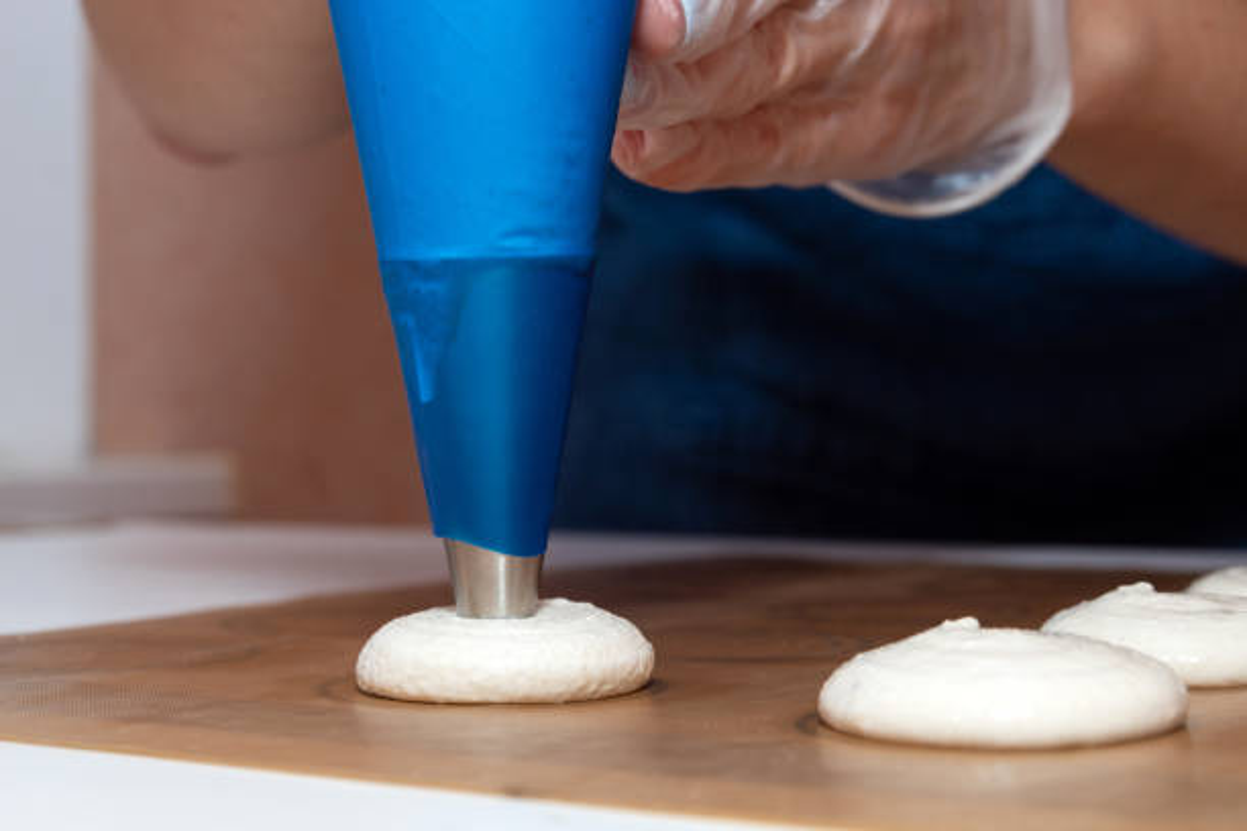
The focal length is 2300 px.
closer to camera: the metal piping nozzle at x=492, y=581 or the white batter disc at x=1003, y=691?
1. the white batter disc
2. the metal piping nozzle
1
